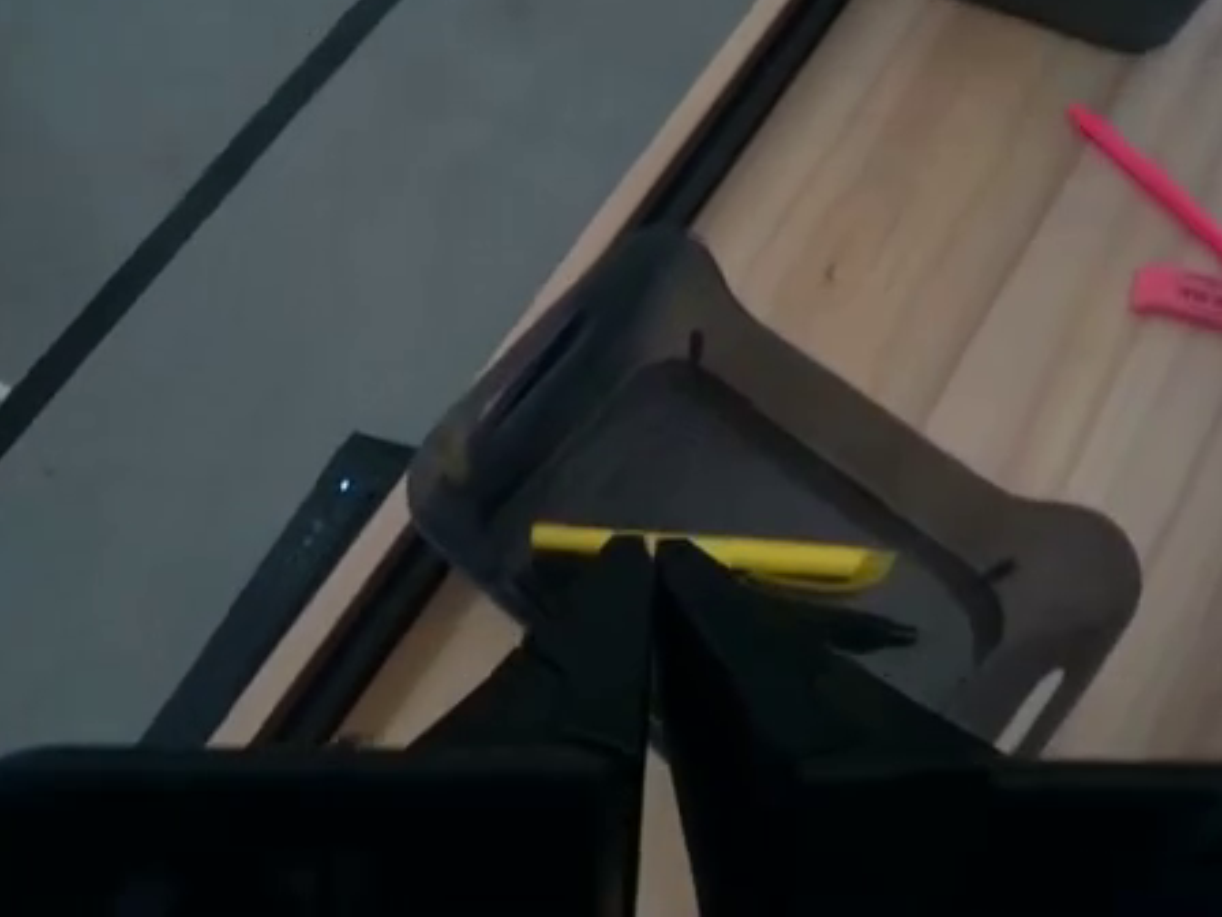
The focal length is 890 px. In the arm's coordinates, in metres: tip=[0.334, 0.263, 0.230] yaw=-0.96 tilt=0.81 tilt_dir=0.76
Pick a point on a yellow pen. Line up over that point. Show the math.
Yellow pen: pixel (816, 566)
Where the gripper would land: (713, 766)
Offset right in the image ≈ 0.043 m
Offset up in the image ≈ 0.068 m
Image right, in the arm's axes = (cos(yaw), sin(yaw)) = (cos(-0.96), sin(-0.96)) = (0.574, -0.819)
Image up, in the arm's axes = (-sin(yaw), cos(yaw)) = (0.819, 0.574)
Move = offset right * image right + offset up * image up = 0.043 * (0.574, -0.819) + 0.068 * (0.819, 0.574) = (0.080, 0.004) m
Target = tip + move = (0.334, 0.263) + (0.080, 0.004) = (0.414, 0.267) m
Length of the move = sqrt(0.080^2 + 0.004^2) = 0.080 m
Already lined up (within 0.02 m)? 0.080 >= 0.02, so no
